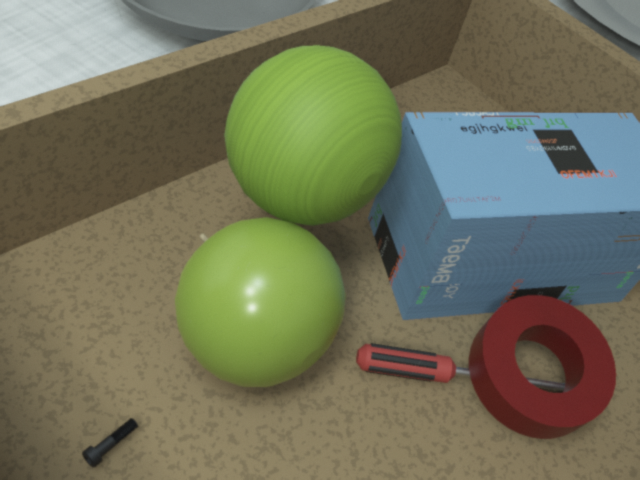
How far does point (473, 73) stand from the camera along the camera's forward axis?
0.492 meters

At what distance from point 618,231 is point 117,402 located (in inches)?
9.24

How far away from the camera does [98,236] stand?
352mm

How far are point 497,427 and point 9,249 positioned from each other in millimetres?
238

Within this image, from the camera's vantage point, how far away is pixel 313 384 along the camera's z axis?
0.321m

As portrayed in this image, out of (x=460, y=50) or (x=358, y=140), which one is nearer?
(x=358, y=140)

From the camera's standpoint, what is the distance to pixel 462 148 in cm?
32.7

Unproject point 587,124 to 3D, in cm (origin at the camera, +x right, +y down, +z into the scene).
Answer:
(13.2, -5.7, 35.8)

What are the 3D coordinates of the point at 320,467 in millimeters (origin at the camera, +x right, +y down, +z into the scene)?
(0, 93, 297)

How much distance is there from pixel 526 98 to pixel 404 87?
79mm

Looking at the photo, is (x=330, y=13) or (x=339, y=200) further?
(x=330, y=13)

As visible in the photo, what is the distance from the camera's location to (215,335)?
0.890 ft

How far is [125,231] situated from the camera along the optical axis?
357mm

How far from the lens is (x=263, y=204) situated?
0.291 metres

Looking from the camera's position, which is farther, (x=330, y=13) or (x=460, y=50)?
(x=460, y=50)

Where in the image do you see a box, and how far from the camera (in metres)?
(510, 211), 0.306 metres

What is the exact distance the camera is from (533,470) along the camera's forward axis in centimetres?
31.4

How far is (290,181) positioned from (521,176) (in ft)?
0.369
